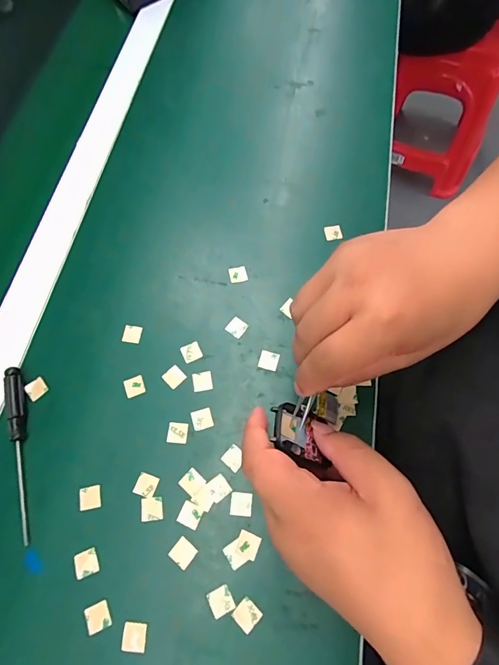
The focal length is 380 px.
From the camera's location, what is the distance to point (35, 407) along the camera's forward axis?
0.31 m

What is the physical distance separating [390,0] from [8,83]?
1.37m

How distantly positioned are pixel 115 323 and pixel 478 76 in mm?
1127

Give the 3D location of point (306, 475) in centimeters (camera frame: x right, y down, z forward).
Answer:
(3.1, 7.8, 21.3)

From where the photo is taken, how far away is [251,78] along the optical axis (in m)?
0.44

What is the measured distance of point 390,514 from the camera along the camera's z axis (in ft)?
0.66

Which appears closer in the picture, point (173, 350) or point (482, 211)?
point (482, 211)

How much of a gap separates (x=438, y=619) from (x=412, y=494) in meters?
0.05

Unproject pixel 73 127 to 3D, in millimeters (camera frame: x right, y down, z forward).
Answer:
(-346, -403, 738)

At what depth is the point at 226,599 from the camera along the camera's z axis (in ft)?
0.86

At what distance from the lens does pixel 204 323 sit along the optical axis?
33.7cm

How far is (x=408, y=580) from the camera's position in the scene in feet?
0.63

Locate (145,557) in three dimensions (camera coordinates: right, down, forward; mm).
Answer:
(-74, 159, 273)

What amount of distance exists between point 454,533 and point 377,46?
528mm

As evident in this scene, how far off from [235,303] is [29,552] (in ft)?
0.80

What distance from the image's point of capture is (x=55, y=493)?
29.0 centimetres

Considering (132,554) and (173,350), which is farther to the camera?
(173,350)

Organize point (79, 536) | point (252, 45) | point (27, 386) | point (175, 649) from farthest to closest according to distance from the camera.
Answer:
point (252, 45)
point (27, 386)
point (79, 536)
point (175, 649)

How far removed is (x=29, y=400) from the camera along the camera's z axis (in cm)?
31.4

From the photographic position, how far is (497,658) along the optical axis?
191mm

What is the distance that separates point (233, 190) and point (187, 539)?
31.0 cm

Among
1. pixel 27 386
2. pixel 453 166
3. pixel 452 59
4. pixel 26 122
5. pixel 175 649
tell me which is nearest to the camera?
pixel 175 649

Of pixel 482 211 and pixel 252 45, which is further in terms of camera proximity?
pixel 252 45
